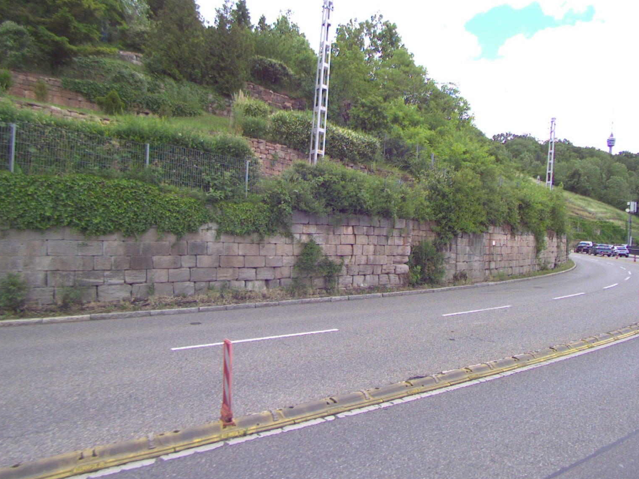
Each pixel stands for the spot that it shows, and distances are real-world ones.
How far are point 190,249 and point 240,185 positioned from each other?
7.03 ft

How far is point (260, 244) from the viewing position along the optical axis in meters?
10.9

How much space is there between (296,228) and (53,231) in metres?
5.71

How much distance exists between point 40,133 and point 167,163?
2.62m

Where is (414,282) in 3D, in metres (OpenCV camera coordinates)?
(3.26, 1.42, 14.25)

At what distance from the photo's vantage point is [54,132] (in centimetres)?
894

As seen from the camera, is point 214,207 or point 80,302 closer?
point 80,302

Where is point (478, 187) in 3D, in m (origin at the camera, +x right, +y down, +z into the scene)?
(6.46, -2.01, 16.96)

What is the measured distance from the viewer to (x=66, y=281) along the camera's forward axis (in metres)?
8.46

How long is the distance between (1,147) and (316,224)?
24.5 ft

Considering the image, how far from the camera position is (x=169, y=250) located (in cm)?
953

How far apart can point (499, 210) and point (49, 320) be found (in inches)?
678

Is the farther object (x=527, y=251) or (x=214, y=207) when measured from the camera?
(x=527, y=251)

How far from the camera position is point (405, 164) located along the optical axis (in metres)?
19.6

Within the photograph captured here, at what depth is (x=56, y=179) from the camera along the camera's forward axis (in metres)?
8.40

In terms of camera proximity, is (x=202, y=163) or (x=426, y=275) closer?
(x=202, y=163)

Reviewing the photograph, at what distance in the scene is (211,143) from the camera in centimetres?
1074

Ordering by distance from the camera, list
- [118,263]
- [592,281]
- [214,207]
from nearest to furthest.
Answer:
[118,263] → [214,207] → [592,281]

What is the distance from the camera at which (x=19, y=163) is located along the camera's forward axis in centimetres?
844

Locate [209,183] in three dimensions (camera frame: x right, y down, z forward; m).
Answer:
(-2.76, -1.35, 10.44)

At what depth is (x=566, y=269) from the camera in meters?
25.0

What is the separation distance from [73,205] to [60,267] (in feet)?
4.07

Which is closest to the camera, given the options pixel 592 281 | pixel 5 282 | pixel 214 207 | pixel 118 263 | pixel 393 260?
pixel 5 282
